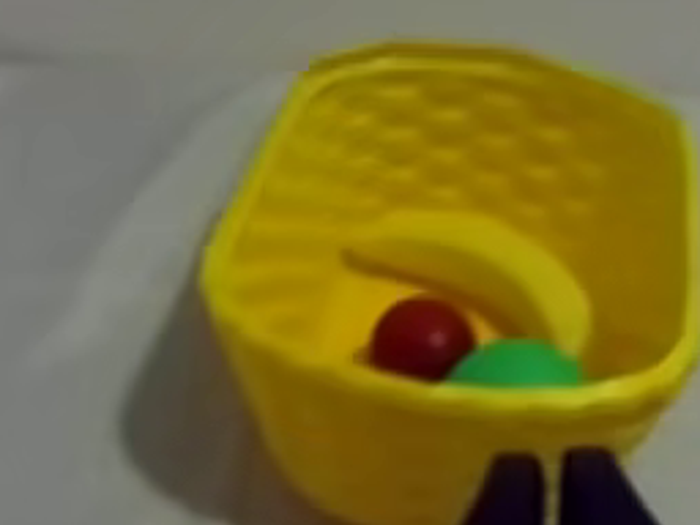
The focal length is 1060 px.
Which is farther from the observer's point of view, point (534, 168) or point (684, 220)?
point (534, 168)

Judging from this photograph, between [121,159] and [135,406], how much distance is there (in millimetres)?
209

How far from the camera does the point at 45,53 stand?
76.2cm

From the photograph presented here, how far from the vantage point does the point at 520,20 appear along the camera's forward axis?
706 mm

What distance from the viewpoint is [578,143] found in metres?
0.538

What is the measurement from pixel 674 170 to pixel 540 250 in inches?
3.77

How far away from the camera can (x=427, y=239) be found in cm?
55.6

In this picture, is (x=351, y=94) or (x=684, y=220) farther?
(x=351, y=94)

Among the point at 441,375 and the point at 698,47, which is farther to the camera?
the point at 698,47

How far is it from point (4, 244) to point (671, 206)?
37.5 centimetres

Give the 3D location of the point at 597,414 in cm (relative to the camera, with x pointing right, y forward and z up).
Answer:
(8.8, 37.1, -5.5)

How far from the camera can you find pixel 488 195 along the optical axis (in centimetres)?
56.7

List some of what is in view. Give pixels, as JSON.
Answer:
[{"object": "green fruit", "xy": [512, 365]}]

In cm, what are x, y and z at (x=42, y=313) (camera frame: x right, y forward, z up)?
(-16.7, 55.6, -2.7)

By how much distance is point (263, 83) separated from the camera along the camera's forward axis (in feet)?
2.378

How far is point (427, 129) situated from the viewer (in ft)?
1.811

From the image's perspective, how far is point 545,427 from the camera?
0.372 meters

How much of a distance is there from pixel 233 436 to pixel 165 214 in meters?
0.176
